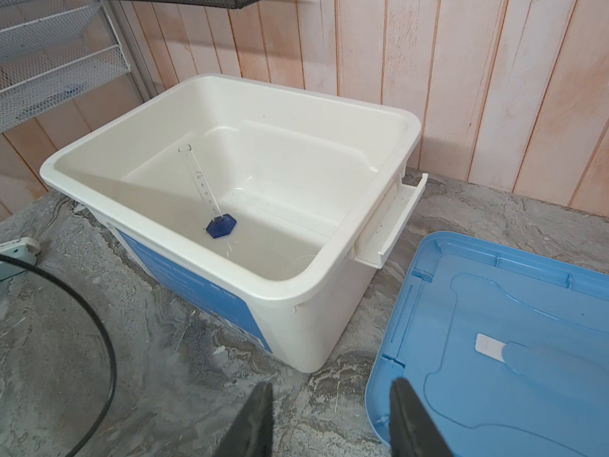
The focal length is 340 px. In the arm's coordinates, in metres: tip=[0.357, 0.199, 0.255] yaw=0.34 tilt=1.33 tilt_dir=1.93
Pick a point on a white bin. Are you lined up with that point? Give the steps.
White bin: pixel (305, 291)
Where the gripper would land if it went straight down: below the picture
Gap right in the picture ~ -0.020 m
Gap up in the picture ~ 0.085 m
Picture right, in the arm's axes = (cos(yaw), sin(yaw)) = (cos(0.34), sin(0.34)) = (0.943, 0.333)
Picture up, in the arm's axes = (-sin(yaw), cos(yaw)) = (-0.333, 0.943)
Move = gap right * picture right + gap up * picture up = -0.020 * (0.943, 0.333) + 0.085 * (-0.333, 0.943) = (-0.047, 0.073) m
Target = tip + move = (0.357, 0.199) + (-0.047, 0.073) = (0.310, 0.272) m
Length of the move = sqrt((-0.047)**2 + 0.073**2) = 0.087 m
Lined up (within 0.02 m)? 0.087 >= 0.02, so no
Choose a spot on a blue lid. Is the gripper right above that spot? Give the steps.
Blue lid: pixel (602, 354)
Where the gripper would land if it went straight down: below the picture
Gap right in the picture ~ 0.245 m
Gap up in the picture ~ 0.116 m
Picture right, in the arm's axes = (cos(yaw), sin(yaw)) = (cos(0.34), sin(0.34)) = (0.943, 0.333)
Picture up, in the arm's axes = (-sin(yaw), cos(yaw)) = (-0.333, 0.943)
Move = gap right * picture right + gap up * picture up = 0.245 * (0.943, 0.333) + 0.116 * (-0.333, 0.943) = (0.192, 0.191) m
Target = tip + move = (0.357, 0.199) + (0.192, 0.191) = (0.549, 0.390) m
Length of the move = sqrt(0.192**2 + 0.191**2) = 0.271 m
Lined up (within 0.02 m)? 0.271 >= 0.02, so no
